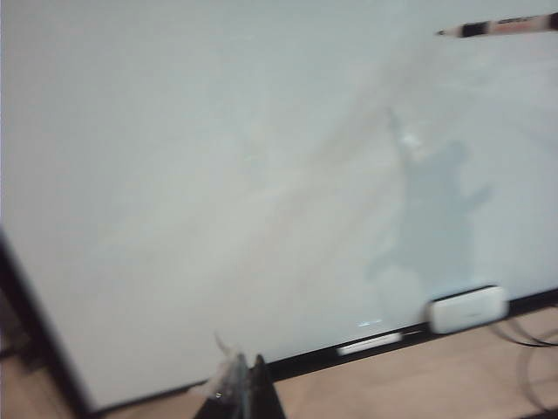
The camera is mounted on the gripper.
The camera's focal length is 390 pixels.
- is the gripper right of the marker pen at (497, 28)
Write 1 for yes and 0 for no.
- 0
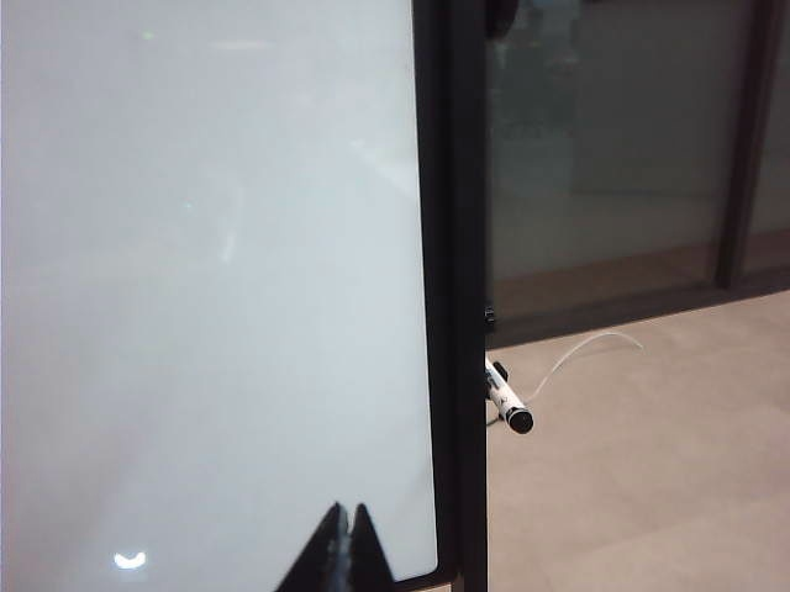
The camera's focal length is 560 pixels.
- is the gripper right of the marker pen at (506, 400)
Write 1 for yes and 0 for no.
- 0
